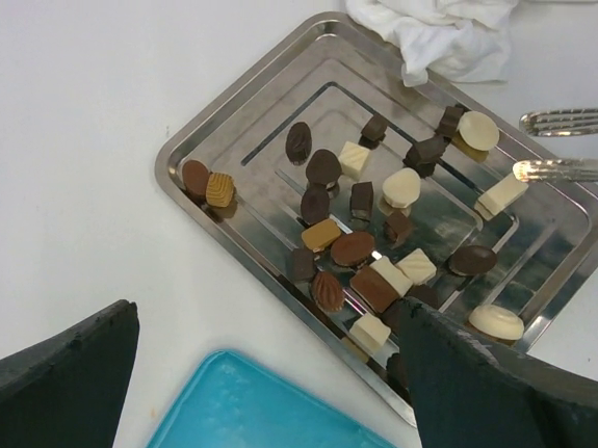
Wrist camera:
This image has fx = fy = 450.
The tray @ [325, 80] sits 35.0 centimetres from the gripper's fingertips.
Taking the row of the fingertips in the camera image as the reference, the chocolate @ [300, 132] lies above it.
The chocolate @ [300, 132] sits 28.9 centimetres from the gripper's fingertips.
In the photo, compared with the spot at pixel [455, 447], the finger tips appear higher.
